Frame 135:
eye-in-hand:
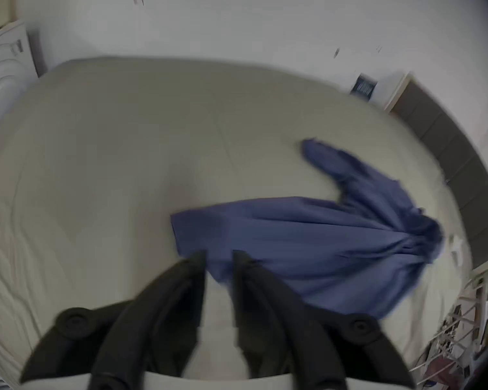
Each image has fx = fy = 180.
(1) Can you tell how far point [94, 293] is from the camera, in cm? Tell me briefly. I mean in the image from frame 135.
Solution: The z-distance from the camera to point [94, 293] is 15.3 centimetres.
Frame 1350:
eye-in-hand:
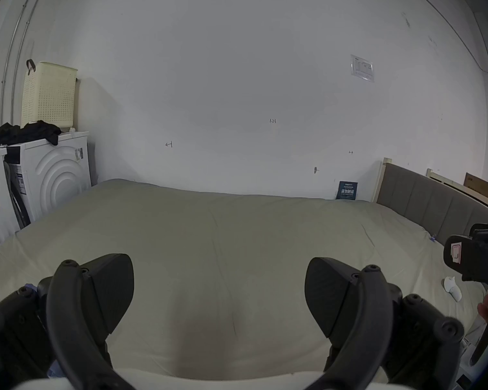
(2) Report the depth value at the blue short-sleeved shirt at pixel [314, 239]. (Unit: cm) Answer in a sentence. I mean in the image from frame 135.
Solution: The blue short-sleeved shirt at pixel [314, 239] is at a depth of 24.6 centimetres.
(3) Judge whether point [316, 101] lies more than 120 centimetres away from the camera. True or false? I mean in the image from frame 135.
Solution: False.
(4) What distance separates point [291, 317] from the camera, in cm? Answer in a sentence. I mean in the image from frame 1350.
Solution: Relative to the camera, point [291, 317] sits at a depth of 38.3 centimetres.
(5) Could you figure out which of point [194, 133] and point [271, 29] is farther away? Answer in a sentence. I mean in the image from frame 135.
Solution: Seen from the camera, of point [194, 133] and point [271, 29] the further one is point [271, 29].
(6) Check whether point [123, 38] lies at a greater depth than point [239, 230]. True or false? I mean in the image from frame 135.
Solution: True.
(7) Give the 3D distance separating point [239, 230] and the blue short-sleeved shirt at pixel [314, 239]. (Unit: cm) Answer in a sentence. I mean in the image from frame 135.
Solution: Measured point to point, point [239, 230] and the blue short-sleeved shirt at pixel [314, 239] are 10.7 centimetres apart.
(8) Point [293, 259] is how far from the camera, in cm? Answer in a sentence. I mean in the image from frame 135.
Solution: The distance between the camera and point [293, 259] comes out to 23.3 centimetres.
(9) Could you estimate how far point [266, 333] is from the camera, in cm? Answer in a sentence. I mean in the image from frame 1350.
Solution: The distance between the camera and point [266, 333] comes out to 33.9 centimetres.
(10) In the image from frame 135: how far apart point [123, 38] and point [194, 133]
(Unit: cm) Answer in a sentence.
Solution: Point [194, 133] lies at a distance from point [123, 38] of about 72.2 centimetres.
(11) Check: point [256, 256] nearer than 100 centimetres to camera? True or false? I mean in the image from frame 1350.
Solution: True.
